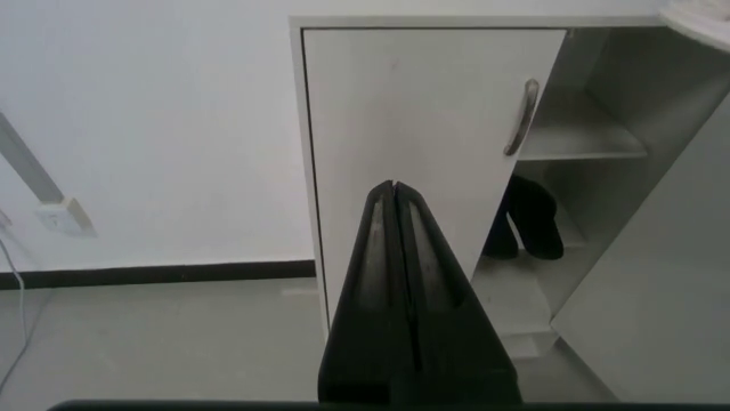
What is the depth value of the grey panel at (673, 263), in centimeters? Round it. Roughly 60 centimeters from the viewpoint.
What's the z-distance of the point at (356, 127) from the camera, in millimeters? The point at (356, 127) sits about 425 millimeters away.
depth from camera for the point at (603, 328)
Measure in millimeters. Somewhere near 756 millimeters.
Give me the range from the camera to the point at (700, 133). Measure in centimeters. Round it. The depth is 52 centimeters.
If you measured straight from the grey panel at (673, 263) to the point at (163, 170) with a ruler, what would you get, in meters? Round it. Around 1.00 meters.
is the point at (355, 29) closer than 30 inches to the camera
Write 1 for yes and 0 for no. 1
